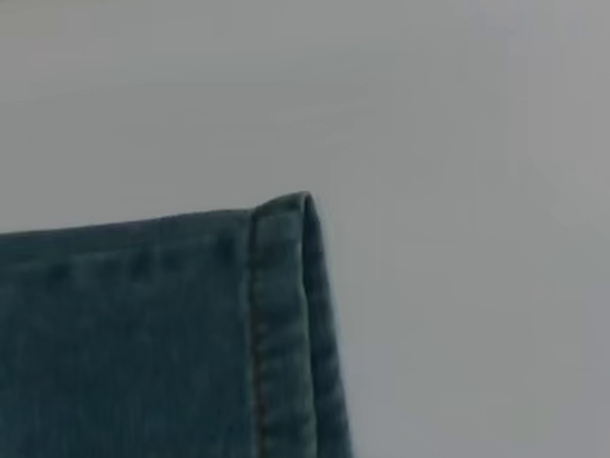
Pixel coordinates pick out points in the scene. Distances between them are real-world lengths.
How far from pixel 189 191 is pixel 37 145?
0.221 ft

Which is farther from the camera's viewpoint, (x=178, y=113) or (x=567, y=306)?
(x=178, y=113)

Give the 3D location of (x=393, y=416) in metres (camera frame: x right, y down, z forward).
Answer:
(0.023, 0.050, 0.304)

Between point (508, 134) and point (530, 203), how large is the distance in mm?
28

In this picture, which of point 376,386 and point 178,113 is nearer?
point 376,386

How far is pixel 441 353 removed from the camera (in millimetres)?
312

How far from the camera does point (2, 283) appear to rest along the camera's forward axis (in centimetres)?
36.6

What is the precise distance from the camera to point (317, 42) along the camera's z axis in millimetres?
399

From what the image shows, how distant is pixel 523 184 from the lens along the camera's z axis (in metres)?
0.340

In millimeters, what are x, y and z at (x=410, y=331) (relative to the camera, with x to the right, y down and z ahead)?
(29, 28, 319)

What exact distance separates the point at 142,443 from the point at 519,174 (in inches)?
5.29

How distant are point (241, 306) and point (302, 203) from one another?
0.127 feet

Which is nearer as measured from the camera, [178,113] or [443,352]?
[443,352]

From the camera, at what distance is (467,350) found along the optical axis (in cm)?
31.1

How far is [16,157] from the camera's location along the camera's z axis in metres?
0.403

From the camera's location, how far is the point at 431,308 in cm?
32.1

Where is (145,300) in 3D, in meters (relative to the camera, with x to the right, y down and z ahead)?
(-0.048, 0.022, 0.347)

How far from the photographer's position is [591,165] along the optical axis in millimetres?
338

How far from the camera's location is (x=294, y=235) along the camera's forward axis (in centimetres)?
34.5

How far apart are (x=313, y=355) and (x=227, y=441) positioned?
34 millimetres

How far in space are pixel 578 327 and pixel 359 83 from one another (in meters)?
0.119
